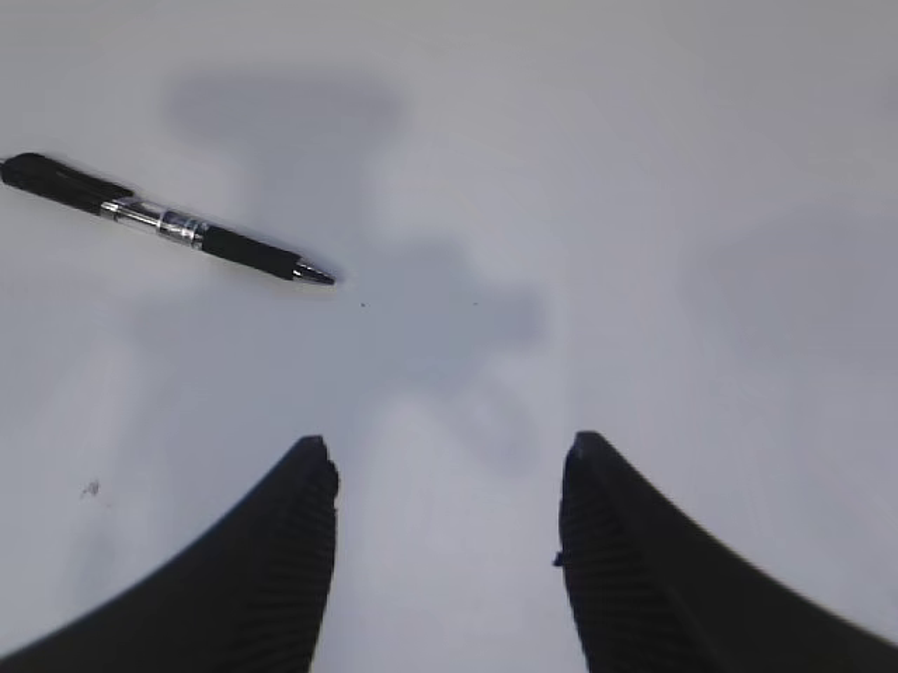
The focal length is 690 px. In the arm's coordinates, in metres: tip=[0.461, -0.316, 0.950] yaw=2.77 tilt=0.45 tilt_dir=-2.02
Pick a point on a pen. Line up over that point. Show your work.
Pen: pixel (35, 174)
Spot straight below the gripper: (421, 381)
Error right in the image ≈ -0.156 m
Error up in the image ≈ 0.085 m
Image right, in the arm's axes = (cos(yaw), sin(yaw)) = (cos(2.77), sin(2.77)) = (-0.932, 0.363)
Image up, in the arm's axes = (-sin(yaw), cos(yaw)) = (-0.363, -0.932)
Move = error right · image right + error up · image up = -0.156 · (-0.932, 0.363) + 0.085 · (-0.363, -0.932) = (0.115, -0.136) m
Goal = tip + move = (0.461, -0.316) + (0.115, -0.136) = (0.576, -0.452) m
Distance to move = √(0.115² + (-0.136)²) = 0.178 m
Lined up before the move (within 0.02 m)? 0.178 ≥ 0.02, so no
